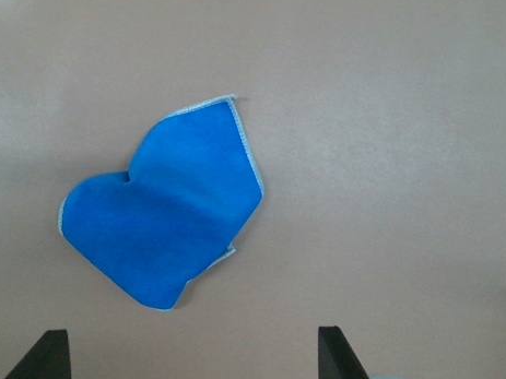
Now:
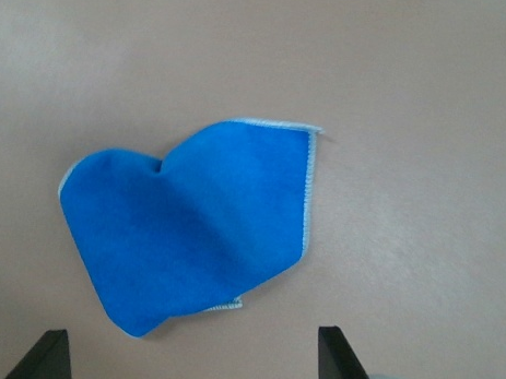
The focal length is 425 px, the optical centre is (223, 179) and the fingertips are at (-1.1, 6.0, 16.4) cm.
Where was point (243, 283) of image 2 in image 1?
[228, 233]
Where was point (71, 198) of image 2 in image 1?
[72, 230]
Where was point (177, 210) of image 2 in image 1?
[155, 202]
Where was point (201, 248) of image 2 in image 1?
[186, 222]
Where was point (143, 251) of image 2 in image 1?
[145, 244]
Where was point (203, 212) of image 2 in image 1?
[175, 195]
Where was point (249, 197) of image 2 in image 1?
[204, 168]
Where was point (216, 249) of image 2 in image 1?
[197, 217]
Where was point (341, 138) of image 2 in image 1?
[252, 94]
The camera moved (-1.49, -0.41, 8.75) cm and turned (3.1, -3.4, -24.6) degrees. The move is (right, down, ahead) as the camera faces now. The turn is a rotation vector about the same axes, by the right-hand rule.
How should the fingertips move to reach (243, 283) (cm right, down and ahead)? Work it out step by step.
Same point in image 1: (228, 233)
Lens distortion: small
Corrected for the turn = (228, 233) rotated by (-3.1, 3.4, 24.6) degrees = (225, 258)
Shift in y = 258 − 283 = -25 px
Pixels from centre = 258 − 179 = 79 px
Depth = (focal length × move down − pixels from centre × move ahead) / shift = (425 × (-0.41) − 79 × 8.75) / (-25) = (-174.25 − 691.25) / (-25) = -865.5 / (-25) = 34.6 cm
Right of the camera = (x − centre x) × depth / focal length = (243 − 223) × 34.6 / 425 = 1.6 cm
Down from the camera = (y − centre y) × depth / focal length = (283 − 179) × 34.6 / 425 = 8.5 cm
From the fingertips = (right, down, depth) − fingertips = (1.6, 8.5, 34.6) − (-1.1, 6.0, 16.4) = (2.7, 2.5, 18.2) cm
Between the fingers? no
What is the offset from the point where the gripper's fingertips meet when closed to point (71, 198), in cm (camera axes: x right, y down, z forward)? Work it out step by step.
Same point in image 1: (72, 230)
Lens distortion: small
Corrected for the turn = (72, 230) rotated by (-3.1, 3.4, 24.6) degrees = (86, 190)
Shift in x = 86 − 71 = 15 px
Pixels from centre = 86 − 223 = -137 px
Depth = (focal length × move right − pixels from centre × move ahead) / shift = (425 × (-1.49) − (-137) × 8.75) / 15 = (-633.25 − (-1198.75)) / 15 = 565.5 / 15 = 37.7 cm
Right of the camera = (x − centre x) × depth / focal length = (71 − 223) × 37.7 / 425 = -13.5 cm
Down from the camera = (y − centre y) × depth / focal length = (198 − 179) × 37.7 / 425 = 1.7 cm
From the fingertips = (right, down, depth) − fingertips = (-13.5, 1.7, 37.7) − (-1.1, 6.0, 16.4) = (-12.4, -4.3, 21.3) cm
Between the fingers? no
